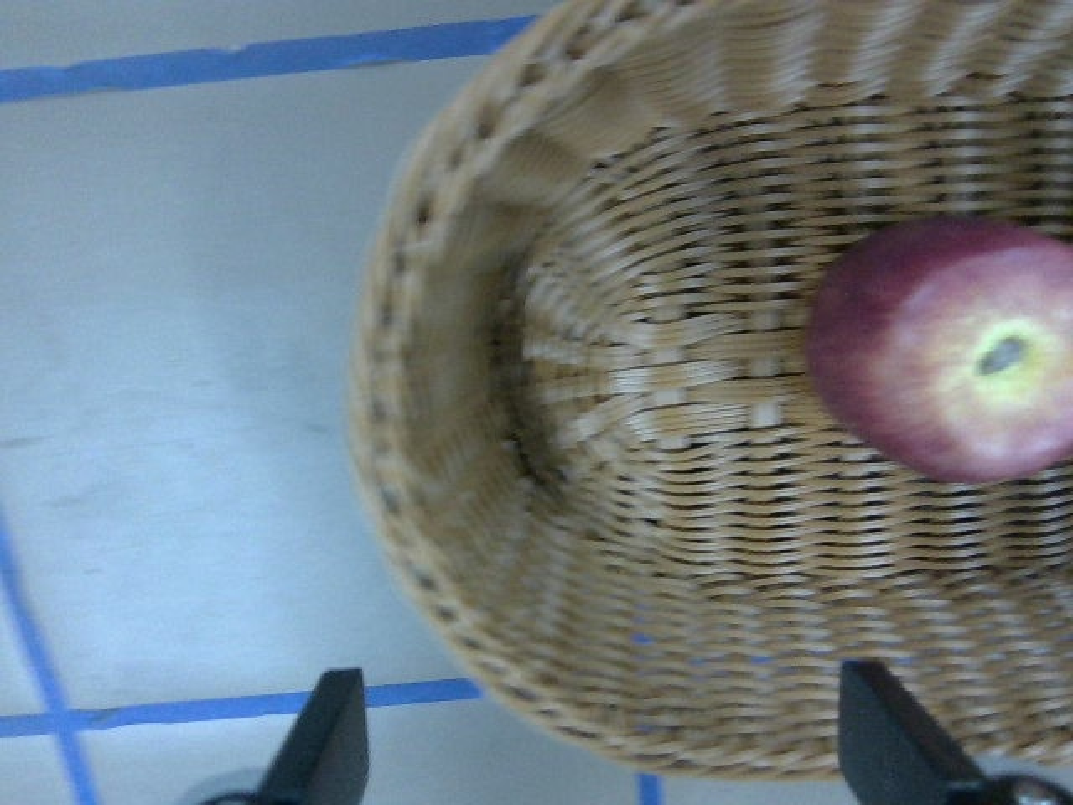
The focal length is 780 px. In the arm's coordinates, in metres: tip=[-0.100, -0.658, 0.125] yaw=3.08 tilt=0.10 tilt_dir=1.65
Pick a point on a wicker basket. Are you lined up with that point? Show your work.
Wicker basket: at (624, 507)
Spot straight below the gripper: (568, 495)
Error right in the picture ≈ 0.020 m
Error up in the picture ≈ -0.005 m
Picture right, in the arm's axes = (cos(yaw), sin(yaw)) = (cos(3.08), sin(3.08)) = (-0.998, 0.062)
Picture up, in the arm's axes = (-sin(yaw), cos(yaw)) = (-0.062, -0.998)
Move = error right · picture right + error up · picture up = 0.020 · (-0.998, 0.062) + (-0.005) · (-0.062, -0.998) = (-0.020, 0.006) m
Goal = tip + move = (-0.100, -0.658) + (-0.020, 0.006) = (-0.120, -0.652) m
Length of the move = √((-0.020)² + 0.006²) = 0.021 m
Lined up (within 0.02 m)? 0.021 ≥ 0.02, so no
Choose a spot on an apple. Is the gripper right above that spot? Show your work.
Apple: at (941, 334)
Spot straight below the gripper: (568, 495)
Error right in the picture ≈ 0.092 m
Error up in the picture ≈ 0.064 m
Picture right, in the arm's axes = (cos(yaw), sin(yaw)) = (cos(3.08), sin(3.08)) = (-0.998, 0.062)
Picture up, in the arm's axes = (-sin(yaw), cos(yaw)) = (-0.062, -0.998)
Move = error right · picture right + error up · picture up = 0.092 · (-0.998, 0.062) + 0.064 · (-0.062, -0.998) = (-0.096, -0.058) m
Goal = tip + move = (-0.100, -0.658) + (-0.096, -0.058) = (-0.196, -0.716) m
Length of the move = √((-0.096)² + (-0.058)²) = 0.112 m
Lined up (within 0.02 m)? 0.112 ≥ 0.02, so no
